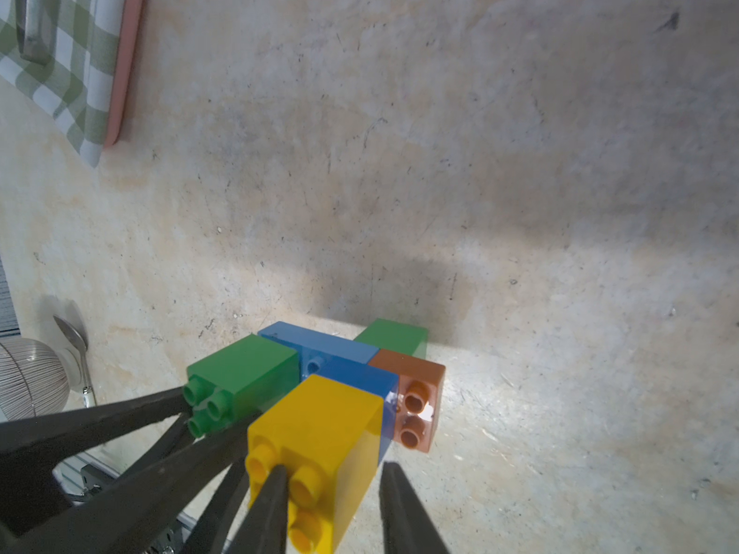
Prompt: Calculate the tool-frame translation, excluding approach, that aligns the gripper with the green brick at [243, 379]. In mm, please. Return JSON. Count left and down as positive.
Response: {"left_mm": 38, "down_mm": -6}

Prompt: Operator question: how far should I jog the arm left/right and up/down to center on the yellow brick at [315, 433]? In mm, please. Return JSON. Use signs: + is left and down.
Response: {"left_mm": 8, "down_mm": -12}

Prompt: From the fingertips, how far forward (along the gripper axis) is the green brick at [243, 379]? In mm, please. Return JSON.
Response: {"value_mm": 31}

